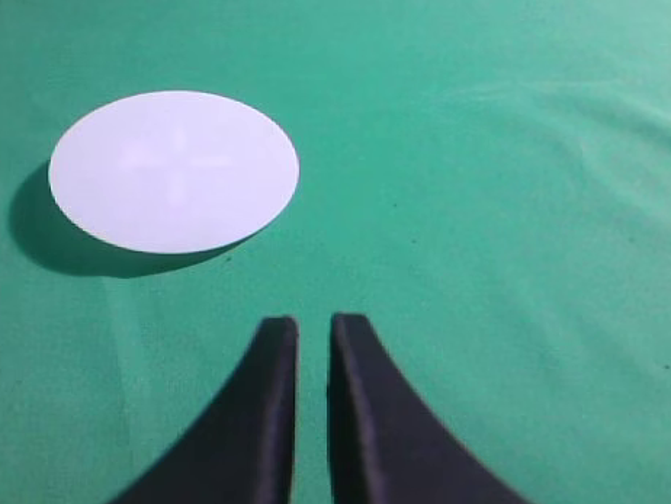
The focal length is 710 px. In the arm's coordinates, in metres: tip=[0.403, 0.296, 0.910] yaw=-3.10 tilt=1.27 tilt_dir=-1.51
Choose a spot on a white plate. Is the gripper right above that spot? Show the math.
White plate: pixel (173, 172)
Going straight down, the gripper lands: below the picture
Offset right in the picture: about -0.073 m
Offset up in the picture: about 0.199 m
Picture right, in the arm's axes = (cos(yaw), sin(yaw)) = (cos(-3.10), sin(-3.10)) = (-0.999, -0.042)
Picture up, in the arm's axes = (-sin(yaw), cos(yaw)) = (0.042, -0.999)
Move = offset right * picture right + offset up * picture up = -0.073 * (-0.999, -0.042) + 0.199 * (0.042, -0.999) = (0.081, -0.196) m
Target = tip + move = (0.403, 0.296) + (0.081, -0.196) = (0.484, 0.100) m
Distance to move = sqrt(0.081^2 + (-0.196)^2) = 0.212 m
Lined up (within 0.02 m)? 0.212 >= 0.02, so no
